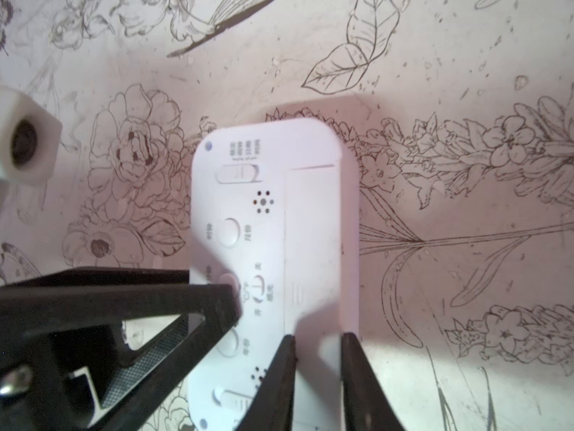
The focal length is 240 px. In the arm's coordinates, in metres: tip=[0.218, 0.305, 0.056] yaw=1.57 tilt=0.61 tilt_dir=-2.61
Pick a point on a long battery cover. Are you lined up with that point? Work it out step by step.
Long battery cover: at (311, 242)
Spot straight below the gripper: (319, 349)
Error right in the picture ≈ -0.003 m
Error up in the picture ≈ 0.039 m
Picture right, in the arm's axes = (cos(yaw), sin(yaw)) = (cos(1.57), sin(1.57)) = (0.001, 1.000)
Picture up, in the arm's axes = (-sin(yaw), cos(yaw)) = (-1.000, 0.001)
Move = error right × picture right + error up × picture up = -0.003 × (0.001, 1.000) + 0.039 × (-1.000, 0.001) = (-0.039, -0.003) m
Goal = tip + move = (0.218, 0.305) + (-0.039, -0.003) = (0.179, 0.302) m
Length of the move = √((-0.039)² + (-0.003)²) = 0.039 m
Lined up (within 0.02 m)? 0.039 ≥ 0.02, so no
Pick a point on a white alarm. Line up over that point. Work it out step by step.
White alarm: at (262, 223)
Spot straight below the gripper: (319, 349)
Error right in the picture ≈ -0.025 m
Error up in the picture ≈ 0.046 m
Picture right, in the arm's axes = (cos(yaw), sin(yaw)) = (cos(1.57), sin(1.57)) = (0.001, 1.000)
Picture up, in the arm's axes = (-sin(yaw), cos(yaw)) = (-1.000, 0.001)
Move = error right × picture right + error up × picture up = -0.025 × (0.001, 1.000) + 0.046 × (-1.000, 0.001) = (-0.046, -0.025) m
Goal = tip + move = (0.218, 0.305) + (-0.046, -0.025) = (0.172, 0.280) m
Length of the move = √((-0.046)² + (-0.025)²) = 0.052 m
Lined up already (within 0.02 m)? 0.052 ≥ 0.02, so no
